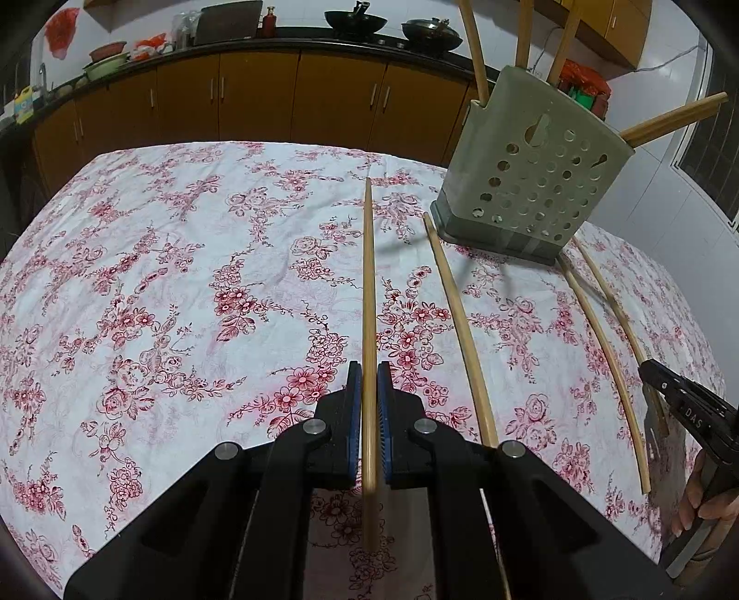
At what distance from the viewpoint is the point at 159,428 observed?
91 millimetres

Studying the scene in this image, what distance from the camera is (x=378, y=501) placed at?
0.096m

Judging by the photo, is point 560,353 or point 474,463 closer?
point 474,463

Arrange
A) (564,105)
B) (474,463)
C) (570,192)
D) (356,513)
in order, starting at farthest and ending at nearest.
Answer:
(570,192) > (564,105) > (356,513) > (474,463)

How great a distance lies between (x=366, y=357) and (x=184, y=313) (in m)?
0.100

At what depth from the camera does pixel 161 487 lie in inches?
2.96

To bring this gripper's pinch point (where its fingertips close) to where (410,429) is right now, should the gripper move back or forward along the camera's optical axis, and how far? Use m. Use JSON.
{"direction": "back", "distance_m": 0.054}

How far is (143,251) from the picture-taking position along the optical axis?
0.148m

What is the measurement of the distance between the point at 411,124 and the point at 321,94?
0.439 m

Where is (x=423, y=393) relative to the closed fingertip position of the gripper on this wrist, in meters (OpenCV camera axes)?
(0.027, 0.011, 0.001)

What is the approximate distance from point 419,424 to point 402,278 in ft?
0.372

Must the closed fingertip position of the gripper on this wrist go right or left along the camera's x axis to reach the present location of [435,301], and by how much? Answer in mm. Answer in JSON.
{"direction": "right", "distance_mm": 41}

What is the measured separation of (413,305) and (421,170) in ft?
0.656

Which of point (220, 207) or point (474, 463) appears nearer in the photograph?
point (474, 463)

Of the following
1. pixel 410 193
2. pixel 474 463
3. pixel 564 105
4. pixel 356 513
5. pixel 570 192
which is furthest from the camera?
pixel 410 193

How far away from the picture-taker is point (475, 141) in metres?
0.164

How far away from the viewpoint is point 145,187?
0.636ft

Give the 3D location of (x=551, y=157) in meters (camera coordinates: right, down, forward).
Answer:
(0.127, -0.099, 0.150)

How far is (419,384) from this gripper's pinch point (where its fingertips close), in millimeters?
26

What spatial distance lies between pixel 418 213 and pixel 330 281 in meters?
0.114

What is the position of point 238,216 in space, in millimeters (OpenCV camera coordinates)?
(-95, -61, 187)

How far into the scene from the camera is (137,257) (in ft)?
0.473

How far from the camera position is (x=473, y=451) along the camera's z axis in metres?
0.070

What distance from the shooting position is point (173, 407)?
100 mm

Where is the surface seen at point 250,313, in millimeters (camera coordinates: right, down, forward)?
(-62, 7, 140)

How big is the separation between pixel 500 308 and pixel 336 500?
0.507ft
